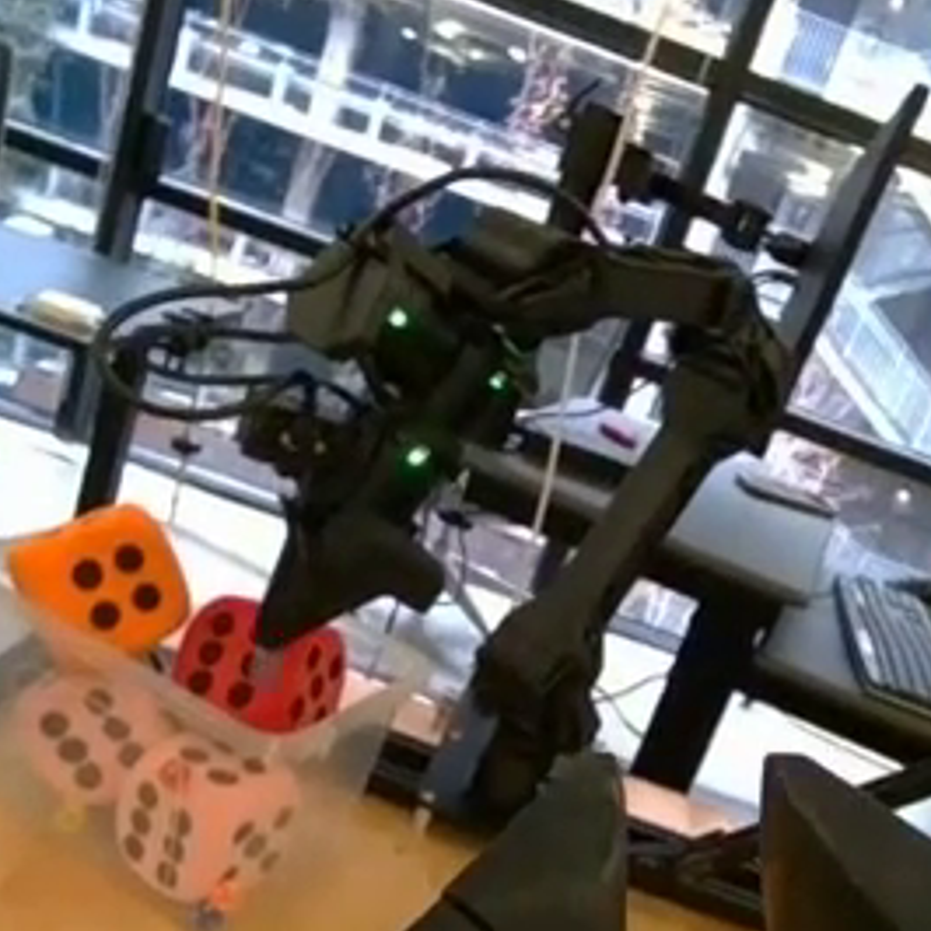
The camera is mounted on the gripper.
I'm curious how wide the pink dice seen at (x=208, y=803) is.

0.101 metres

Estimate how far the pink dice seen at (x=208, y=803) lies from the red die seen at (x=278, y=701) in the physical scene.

0.092 metres

